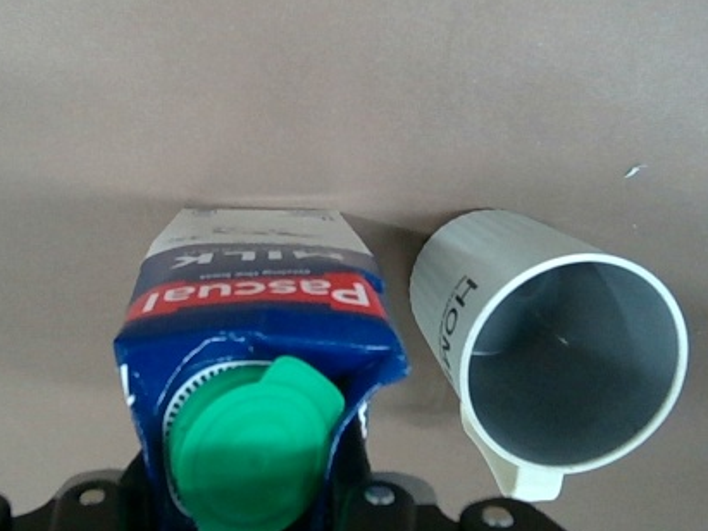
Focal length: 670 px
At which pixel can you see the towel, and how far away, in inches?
I can't spot any towel.
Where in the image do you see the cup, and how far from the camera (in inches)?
(x=555, y=349), 12.2 in
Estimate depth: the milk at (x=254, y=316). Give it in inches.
5.0 in.
